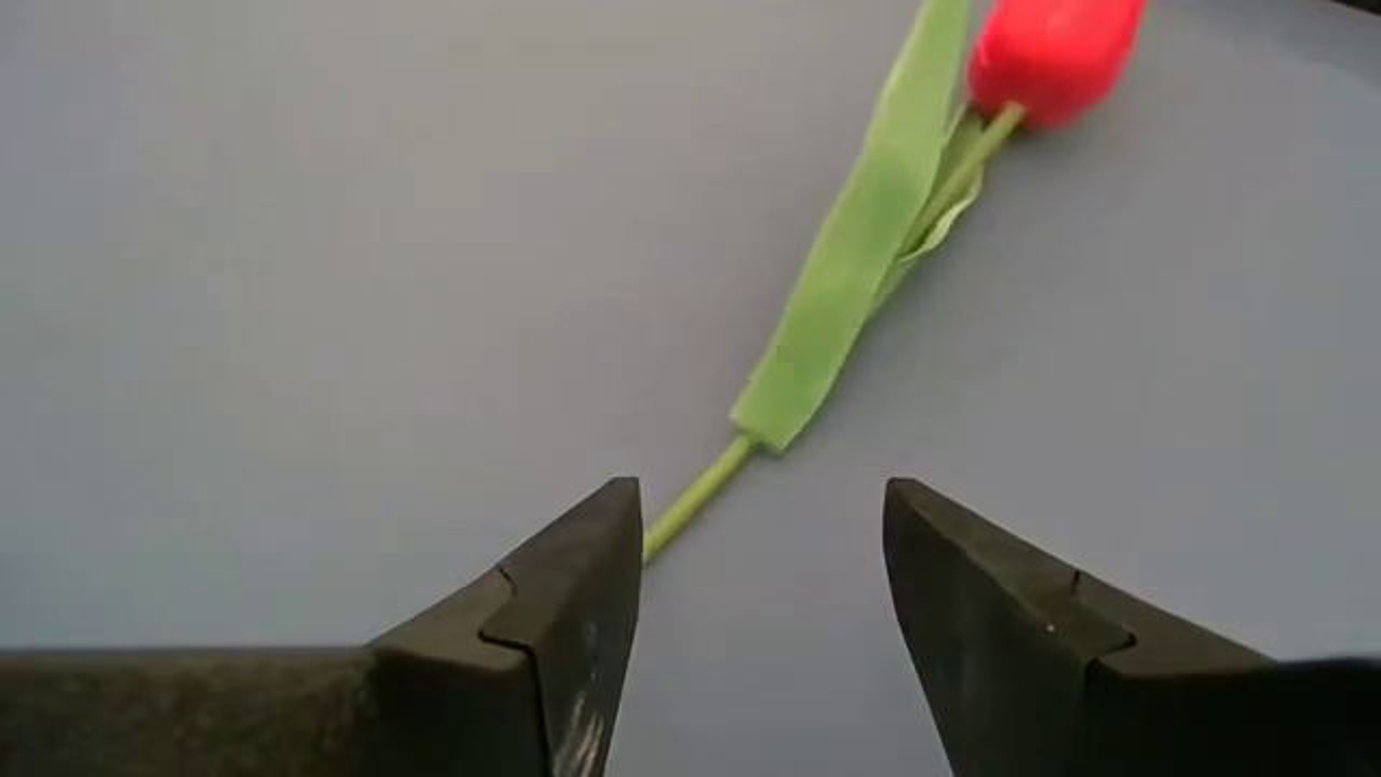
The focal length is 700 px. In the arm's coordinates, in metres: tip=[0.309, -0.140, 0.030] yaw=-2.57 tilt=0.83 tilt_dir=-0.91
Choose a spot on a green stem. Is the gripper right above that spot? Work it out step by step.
Green stem: at (698, 495)
Going straight down, the gripper lands at: (770, 559)
Error right in the picture ≈ -0.014 m
Error up in the picture ≈ 0.013 m
Picture right, in the arm's axes = (cos(yaw), sin(yaw)) = (cos(-2.57), sin(-2.57)) = (-0.841, -0.541)
Picture up, in the arm's axes = (-sin(yaw), cos(yaw)) = (0.541, -0.841)
Move = error right * picture right + error up * picture up = -0.014 * (-0.841, -0.541) + 0.013 * (0.541, -0.841) = (0.019, -0.003) m
Goal = tip + move = (0.309, -0.140) + (0.019, -0.003) = (0.328, -0.143) m
Distance to move = sqrt(0.019^2 + (-0.003)^2) = 0.019 m
Lined up (within 0.02 m)? 0.019 < 0.02, so yes
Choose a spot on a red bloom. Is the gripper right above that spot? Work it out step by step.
Red bloom: at (1051, 50)
Going straight down, the gripper lands at: (770, 559)
Error right in the picture ≈ 0.071 m
Error up in the picture ≈ 0.111 m
Picture right, in the arm's axes = (cos(yaw), sin(yaw)) = (cos(-2.57), sin(-2.57)) = (-0.841, -0.541)
Picture up, in the arm's axes = (-sin(yaw), cos(yaw)) = (0.541, -0.841)
Move = error right * picture right + error up * picture up = 0.071 * (-0.841, -0.541) + 0.111 * (0.541, -0.841) = (0.000, -0.132) m
Goal = tip + move = (0.309, -0.140) + (0.000, -0.132) = (0.309, -0.272) m
Distance to move = sqrt(0.000^2 + (-0.132)^2) = 0.132 m
Lined up (within 0.02 m)? 0.132 >= 0.02, so no
